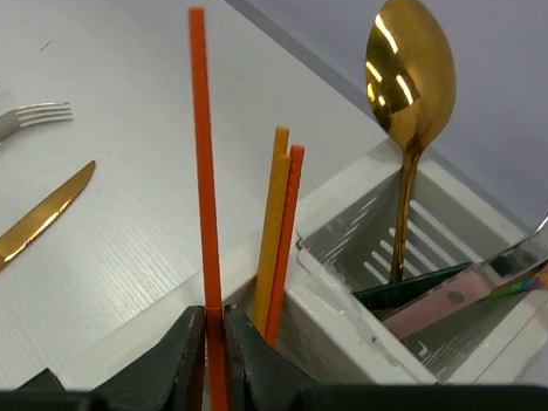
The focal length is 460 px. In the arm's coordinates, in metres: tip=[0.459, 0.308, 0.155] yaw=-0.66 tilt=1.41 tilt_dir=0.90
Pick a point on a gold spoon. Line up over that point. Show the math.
Gold spoon: pixel (410, 73)
Going straight down, the gripper lands at: (212, 316)
Error right in the image ≈ 0.085 m
Error up in the image ≈ 0.111 m
Image right, in the arm's axes = (cos(yaw), sin(yaw)) = (cos(-0.66), sin(-0.66)) = (0.790, -0.613)
Image up, in the arm's axes = (-sin(yaw), cos(yaw)) = (0.613, 0.790)
Move = error right × image right + error up × image up = 0.085 × (0.790, -0.613) + 0.111 × (0.613, 0.790) = (0.135, 0.036) m
Goal = tip + move = (0.459, 0.308) + (0.135, 0.036) = (0.594, 0.344) m
Distance to move = √(0.135² + 0.036²) = 0.140 m
Lined up already (within 0.02 m)? 0.140 ≥ 0.02, so no
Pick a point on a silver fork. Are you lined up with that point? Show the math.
Silver fork: pixel (38, 114)
Going straight down, the gripper lands at: (212, 316)
Error right in the image ≈ -0.138 m
Error up in the image ≈ 0.242 m
Image right, in the arm's axes = (cos(yaw), sin(yaw)) = (cos(-0.66), sin(-0.66)) = (0.790, -0.613)
Image up, in the arm's axes = (-sin(yaw), cos(yaw)) = (0.613, 0.790)
Move = error right × image right + error up × image up = -0.138 × (0.790, -0.613) + 0.242 × (0.613, 0.790) = (0.039, 0.276) m
Goal = tip + move = (0.459, 0.308) + (0.039, 0.276) = (0.498, 0.584) m
Distance to move = √(0.039² + 0.276²) = 0.279 m
Lined up (within 0.02 m)? 0.279 ≥ 0.02, so no
